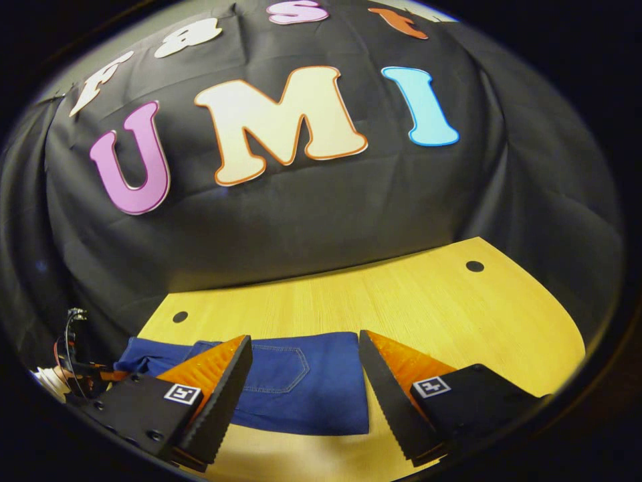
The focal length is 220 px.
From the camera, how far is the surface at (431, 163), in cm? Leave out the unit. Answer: 50.1
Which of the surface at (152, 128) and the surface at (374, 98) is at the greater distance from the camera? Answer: surface at (374, 98)
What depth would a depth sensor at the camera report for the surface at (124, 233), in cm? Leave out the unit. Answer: 45.1
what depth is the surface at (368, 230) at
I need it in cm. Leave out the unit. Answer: 56.5
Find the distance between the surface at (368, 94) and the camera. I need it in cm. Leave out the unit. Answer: 41.0
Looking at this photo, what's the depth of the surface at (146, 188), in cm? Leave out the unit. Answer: 40.2
